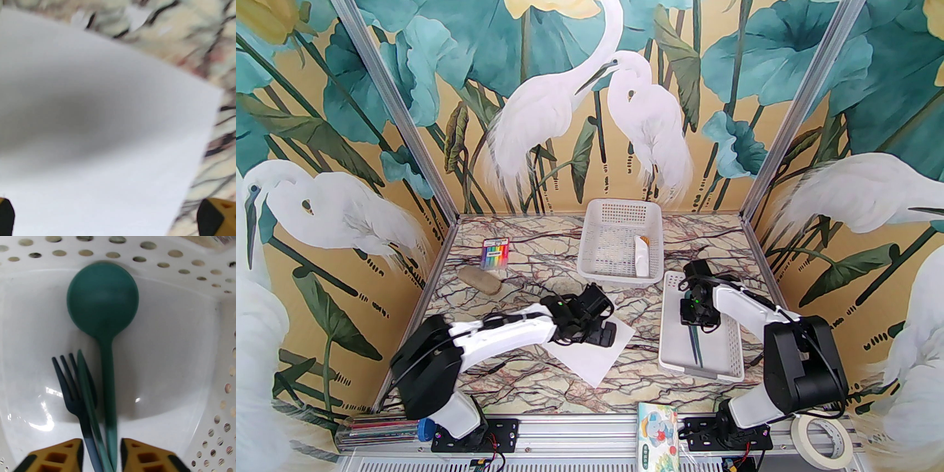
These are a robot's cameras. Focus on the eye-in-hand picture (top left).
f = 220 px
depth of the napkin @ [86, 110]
Roughly 6.1in.

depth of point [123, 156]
Roughly 6.4in.

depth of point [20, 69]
Roughly 5.6in.

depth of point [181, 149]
Roughly 6.8in.

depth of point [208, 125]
Roughly 6.9in.

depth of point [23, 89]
Roughly 5.7in.

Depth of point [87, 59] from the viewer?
Somewhere near 6.0in.

